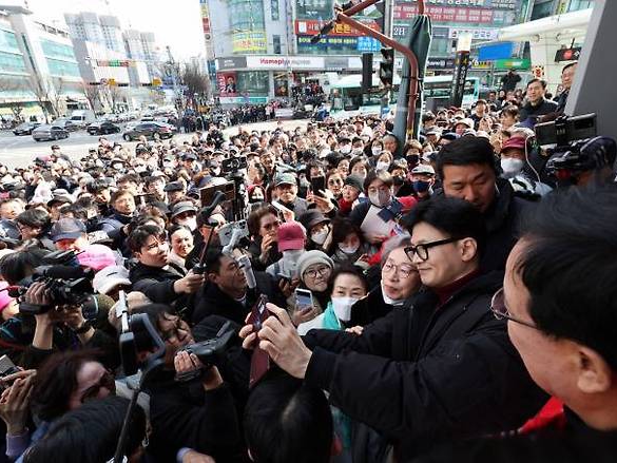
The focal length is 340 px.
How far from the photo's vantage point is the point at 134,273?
3.35 metres

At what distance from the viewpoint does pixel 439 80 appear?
875 inches

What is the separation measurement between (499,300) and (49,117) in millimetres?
64524

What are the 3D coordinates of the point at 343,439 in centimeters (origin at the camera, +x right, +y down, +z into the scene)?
(18, 107, 177)

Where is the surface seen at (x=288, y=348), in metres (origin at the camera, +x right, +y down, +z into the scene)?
(-0.07, 0.41, 1.21)

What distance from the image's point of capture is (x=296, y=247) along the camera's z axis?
3.36 meters

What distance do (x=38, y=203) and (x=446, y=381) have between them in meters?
7.52

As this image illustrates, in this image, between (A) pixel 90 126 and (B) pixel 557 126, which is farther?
(A) pixel 90 126

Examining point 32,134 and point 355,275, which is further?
point 32,134

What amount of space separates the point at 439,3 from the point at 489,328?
55555mm

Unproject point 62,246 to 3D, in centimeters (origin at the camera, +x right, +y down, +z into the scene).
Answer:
(-270, 16, 377)

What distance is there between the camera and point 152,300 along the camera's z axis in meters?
2.78

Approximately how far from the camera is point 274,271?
3.37 metres

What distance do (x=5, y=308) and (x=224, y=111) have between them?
40052 mm

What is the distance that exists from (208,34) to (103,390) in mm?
56283

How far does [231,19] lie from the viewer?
4232cm

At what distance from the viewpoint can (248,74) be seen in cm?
4216

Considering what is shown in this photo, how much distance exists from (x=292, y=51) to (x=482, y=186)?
151 feet

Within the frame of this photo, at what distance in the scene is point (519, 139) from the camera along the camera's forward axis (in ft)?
12.5

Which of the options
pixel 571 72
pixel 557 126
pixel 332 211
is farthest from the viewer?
pixel 571 72

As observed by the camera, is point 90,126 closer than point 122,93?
Yes

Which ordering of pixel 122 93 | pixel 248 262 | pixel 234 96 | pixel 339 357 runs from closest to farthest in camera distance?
pixel 339 357 → pixel 248 262 → pixel 234 96 → pixel 122 93

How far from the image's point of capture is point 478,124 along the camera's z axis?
1074cm
